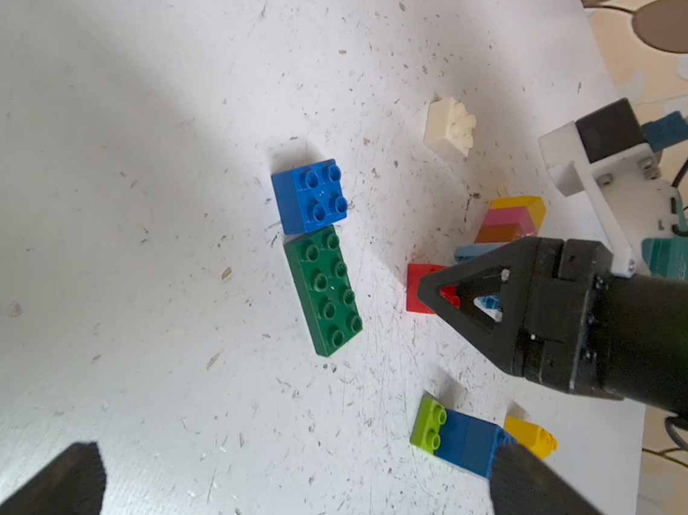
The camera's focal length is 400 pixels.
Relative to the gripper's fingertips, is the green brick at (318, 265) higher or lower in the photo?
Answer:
Higher.
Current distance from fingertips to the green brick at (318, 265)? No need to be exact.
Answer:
13 cm.
